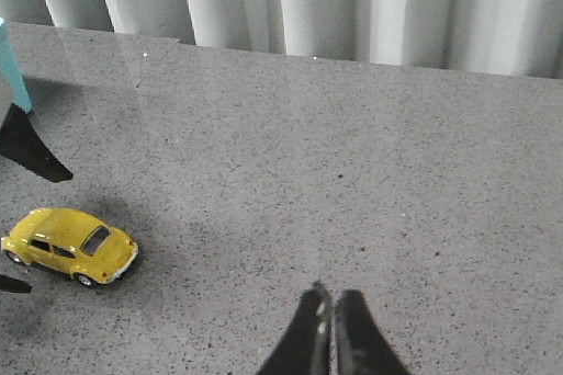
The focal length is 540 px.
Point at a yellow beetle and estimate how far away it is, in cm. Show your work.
Position in the image: (64, 239)
Endpoints: (14, 225), (129, 264)
Span in the image = sqrt((129 - 14)^2 + (264 - 225)^2) = 121 px
Real span: about 9.9 cm
Depth = focal length * real span / span in the image = 540 * 9.9 / 121 = 44.2 cm
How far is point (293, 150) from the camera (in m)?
0.536
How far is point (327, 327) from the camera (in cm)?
9.5
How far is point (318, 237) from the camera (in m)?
0.449
